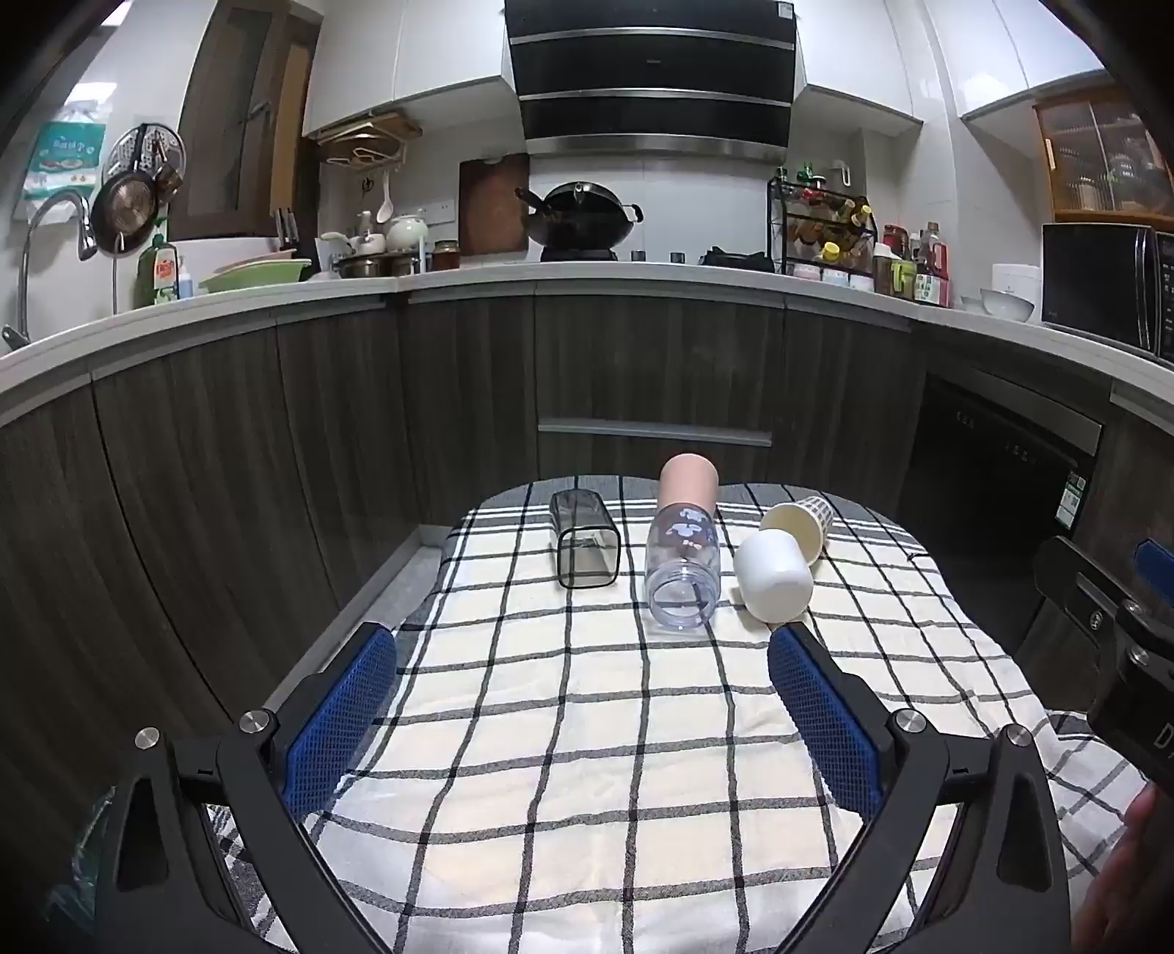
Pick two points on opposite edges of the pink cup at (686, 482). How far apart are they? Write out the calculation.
Real span ≈ 6.7 cm
Endpoints: (659, 481), (716, 485)
Span in pixels = √((716 − 659)² + (485 − 481)²) = 57 px
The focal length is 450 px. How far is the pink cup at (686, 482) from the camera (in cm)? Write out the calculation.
Depth = focal length × real span ÷ span in pixels = 450 × 6.7 ÷ 57 = 52.9 cm
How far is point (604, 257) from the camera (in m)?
1.116
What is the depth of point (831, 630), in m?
0.353
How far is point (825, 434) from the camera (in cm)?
100.6
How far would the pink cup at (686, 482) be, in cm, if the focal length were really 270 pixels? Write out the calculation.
Depth = focal length × real span ÷ span in pixels = 270 × 6.7 ÷ 57 = 31.7 cm
